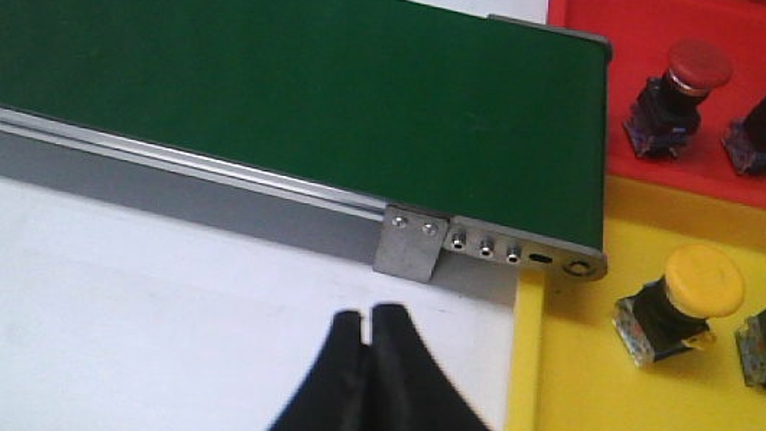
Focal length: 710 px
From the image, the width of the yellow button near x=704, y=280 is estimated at 36 millimeters.
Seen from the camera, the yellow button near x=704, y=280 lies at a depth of 337 millimeters.
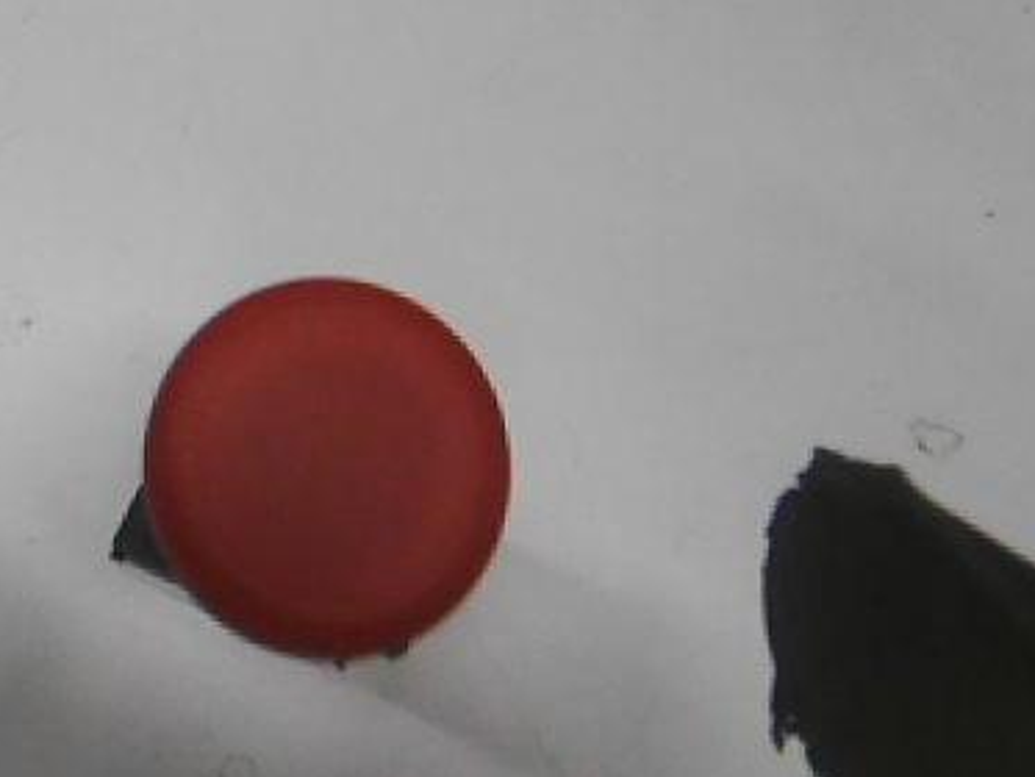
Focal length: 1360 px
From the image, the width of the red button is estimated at 38 millimeters.
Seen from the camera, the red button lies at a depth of 140 millimeters.
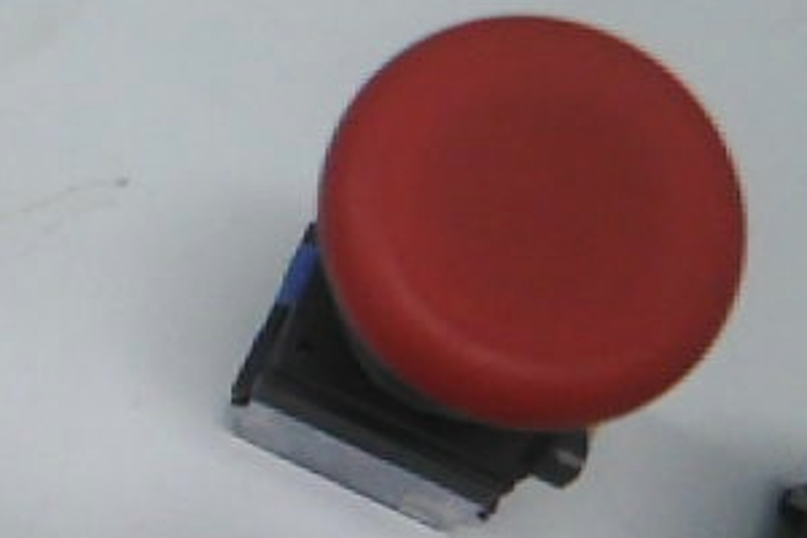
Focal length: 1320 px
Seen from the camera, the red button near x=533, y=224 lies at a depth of 117 millimeters.
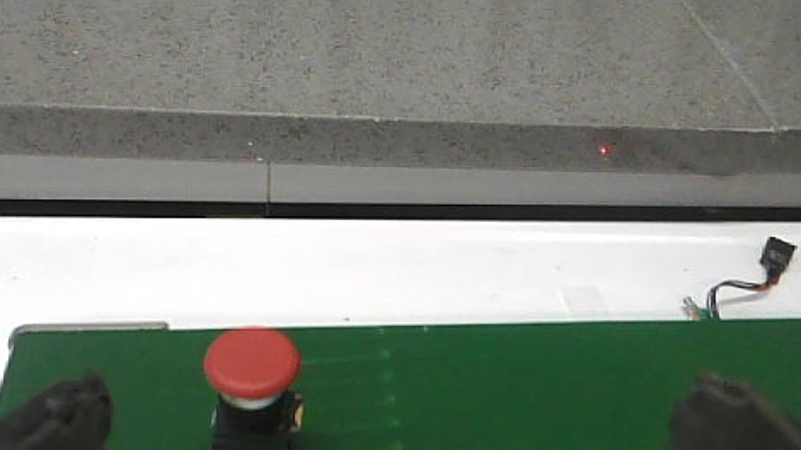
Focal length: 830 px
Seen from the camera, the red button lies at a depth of 352 millimeters.
